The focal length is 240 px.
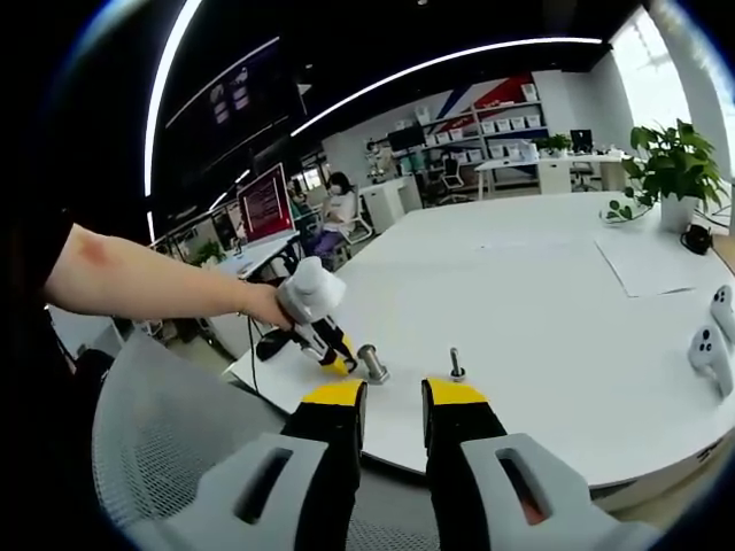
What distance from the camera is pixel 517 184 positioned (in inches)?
165.59

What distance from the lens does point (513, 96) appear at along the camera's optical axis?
3.43 metres

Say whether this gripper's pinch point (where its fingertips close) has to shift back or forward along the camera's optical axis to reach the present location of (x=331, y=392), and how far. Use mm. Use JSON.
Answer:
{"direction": "back", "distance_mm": 35}

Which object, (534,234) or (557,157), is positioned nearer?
(534,234)

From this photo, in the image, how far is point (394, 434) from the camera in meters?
0.26

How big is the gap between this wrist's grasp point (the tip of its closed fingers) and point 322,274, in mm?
192

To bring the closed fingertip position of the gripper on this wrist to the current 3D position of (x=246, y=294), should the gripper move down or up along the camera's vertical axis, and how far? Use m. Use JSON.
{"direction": "up", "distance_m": 0.027}

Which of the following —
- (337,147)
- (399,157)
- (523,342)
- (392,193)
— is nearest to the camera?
(523,342)

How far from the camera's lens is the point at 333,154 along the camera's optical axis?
18.723 ft

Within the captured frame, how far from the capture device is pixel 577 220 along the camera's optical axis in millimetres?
604

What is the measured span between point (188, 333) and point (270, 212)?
357.1 cm

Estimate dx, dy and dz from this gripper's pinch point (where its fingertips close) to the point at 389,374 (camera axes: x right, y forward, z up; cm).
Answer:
(-0.3, 22.9, -10.4)

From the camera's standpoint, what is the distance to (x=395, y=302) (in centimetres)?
54.5

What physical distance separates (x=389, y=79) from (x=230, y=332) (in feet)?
14.24

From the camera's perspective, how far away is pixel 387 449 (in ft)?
0.78

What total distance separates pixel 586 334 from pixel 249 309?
493 millimetres

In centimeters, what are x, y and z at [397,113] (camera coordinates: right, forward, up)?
(31.1, 477.6, 376.3)

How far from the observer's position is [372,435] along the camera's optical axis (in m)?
0.26

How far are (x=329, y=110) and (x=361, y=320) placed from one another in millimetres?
4835

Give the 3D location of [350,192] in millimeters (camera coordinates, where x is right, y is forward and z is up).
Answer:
(-387, 2655, 933)

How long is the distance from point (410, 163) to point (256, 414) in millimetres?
4220

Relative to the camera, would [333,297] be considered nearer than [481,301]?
Yes

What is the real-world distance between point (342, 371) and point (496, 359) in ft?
0.78

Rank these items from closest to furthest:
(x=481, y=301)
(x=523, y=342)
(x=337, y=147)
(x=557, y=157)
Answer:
(x=523, y=342)
(x=481, y=301)
(x=557, y=157)
(x=337, y=147)

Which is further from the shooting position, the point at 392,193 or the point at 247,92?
the point at 392,193

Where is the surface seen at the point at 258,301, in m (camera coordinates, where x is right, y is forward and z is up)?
(-0.169, 0.294, -0.038)

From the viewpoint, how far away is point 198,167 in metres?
0.64
